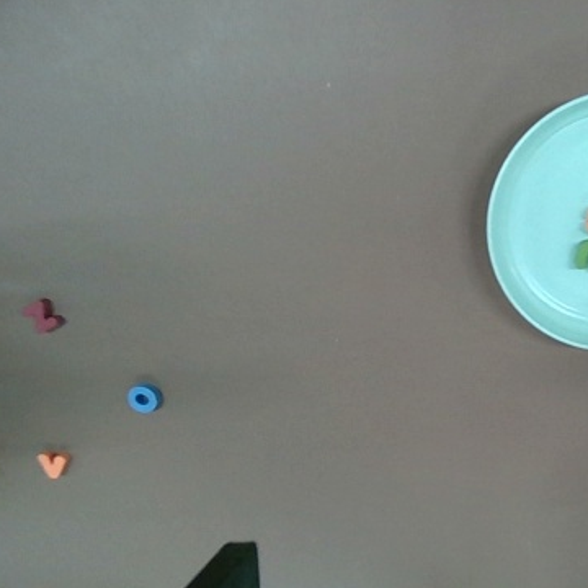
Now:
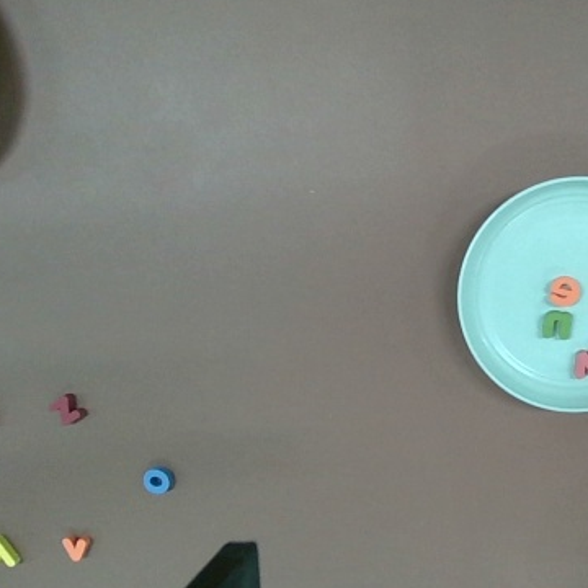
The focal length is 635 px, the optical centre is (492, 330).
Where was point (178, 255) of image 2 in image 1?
[171, 149]
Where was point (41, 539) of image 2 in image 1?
[15, 453]
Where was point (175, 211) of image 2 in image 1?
[169, 97]
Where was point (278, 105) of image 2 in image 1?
out of view
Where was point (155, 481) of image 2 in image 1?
[141, 398]
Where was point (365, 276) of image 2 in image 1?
[383, 187]
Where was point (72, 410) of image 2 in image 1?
[48, 317]
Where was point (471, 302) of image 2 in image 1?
[501, 225]
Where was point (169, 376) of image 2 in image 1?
[158, 285]
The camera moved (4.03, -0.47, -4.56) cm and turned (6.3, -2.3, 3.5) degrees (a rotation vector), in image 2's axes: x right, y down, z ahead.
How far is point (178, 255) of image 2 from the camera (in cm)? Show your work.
Same point in image 1: (171, 149)
Lens distortion: small
Without the rotation = (171, 149) rotated by (-6.3, 2.3, -3.5) degrees = (201, 243)
Disparity in x = 201 - 178 = 23 px
Pixels from centre = 201 - 492 = -291 px
Depth = (focal length × move right - pixels from centre × move ahead) / disparity = (635 × 4.03 - (-291) × (-4.56)) / 23 = (2559.05 - 1326.96) / 23 = 1232.09 / 23 = 53.6 cm
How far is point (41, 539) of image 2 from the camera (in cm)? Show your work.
Same point in image 1: (15, 453)
Lens distortion: too large to triangulate
Depth by eye ≈ 61.2 cm
